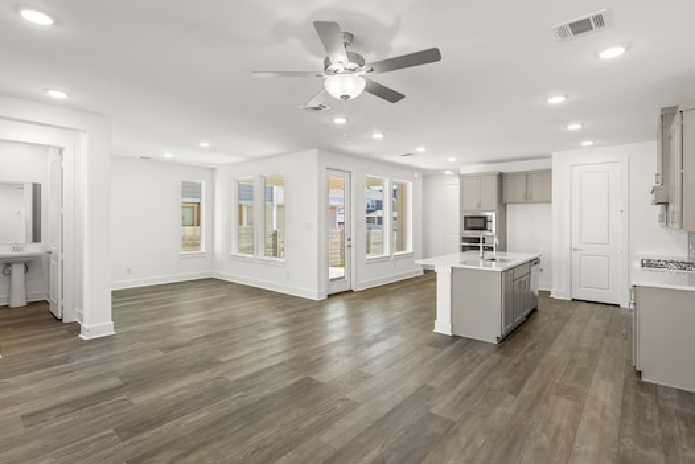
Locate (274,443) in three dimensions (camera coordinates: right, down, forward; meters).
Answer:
(-0.46, 1.32, 2.30)

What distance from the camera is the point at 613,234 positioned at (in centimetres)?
582

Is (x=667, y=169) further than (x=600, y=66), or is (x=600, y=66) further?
(x=667, y=169)

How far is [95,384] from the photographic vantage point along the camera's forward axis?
3112 millimetres

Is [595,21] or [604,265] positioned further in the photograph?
[604,265]

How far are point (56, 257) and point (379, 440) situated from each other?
523cm

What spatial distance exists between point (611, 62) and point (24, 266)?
25.9 feet

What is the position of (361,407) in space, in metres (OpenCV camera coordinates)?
(0.10, 1.30, 2.73)

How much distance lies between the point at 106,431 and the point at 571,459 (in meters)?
2.91

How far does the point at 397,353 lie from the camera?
3808 millimetres

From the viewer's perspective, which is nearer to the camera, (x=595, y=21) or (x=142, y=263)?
(x=595, y=21)

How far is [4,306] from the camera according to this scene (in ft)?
18.3

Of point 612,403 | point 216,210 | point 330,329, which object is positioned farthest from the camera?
point 216,210

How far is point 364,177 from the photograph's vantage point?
7274mm

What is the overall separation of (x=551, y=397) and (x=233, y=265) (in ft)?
21.9

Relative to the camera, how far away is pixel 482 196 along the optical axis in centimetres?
742

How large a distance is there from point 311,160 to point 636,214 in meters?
5.28

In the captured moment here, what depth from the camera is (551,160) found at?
6753 millimetres

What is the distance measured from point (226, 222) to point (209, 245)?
0.80 meters

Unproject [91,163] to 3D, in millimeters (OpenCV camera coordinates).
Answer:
(-2955, -798, 4171)

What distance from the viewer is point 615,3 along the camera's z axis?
78.9 inches

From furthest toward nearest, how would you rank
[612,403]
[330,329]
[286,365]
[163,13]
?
1. [330,329]
2. [286,365]
3. [612,403]
4. [163,13]

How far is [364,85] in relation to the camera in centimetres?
239
